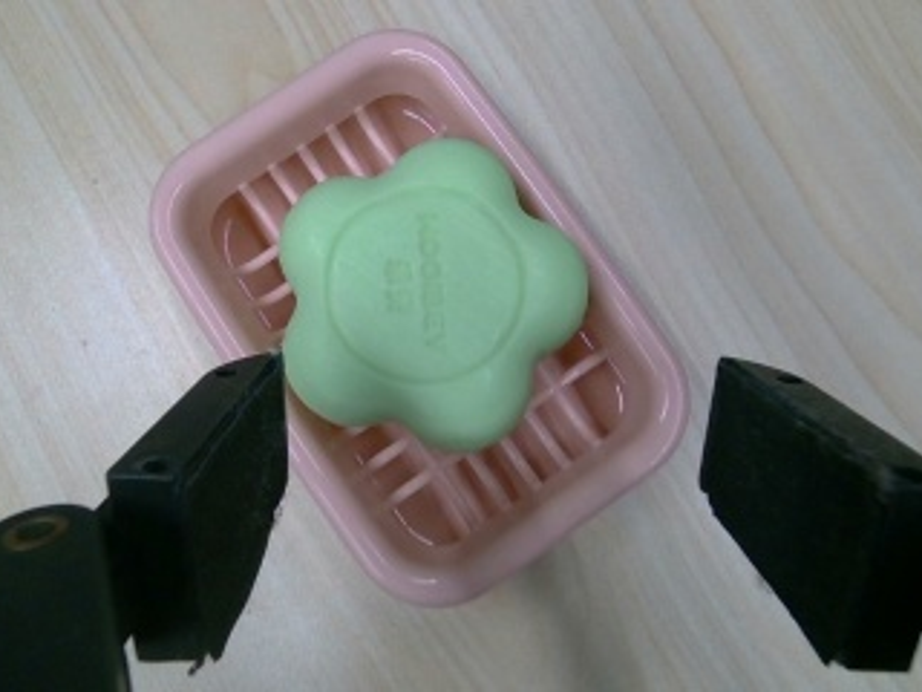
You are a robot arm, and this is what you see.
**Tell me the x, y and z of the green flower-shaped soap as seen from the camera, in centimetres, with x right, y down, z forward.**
[0.0, -1.2, 12.1]

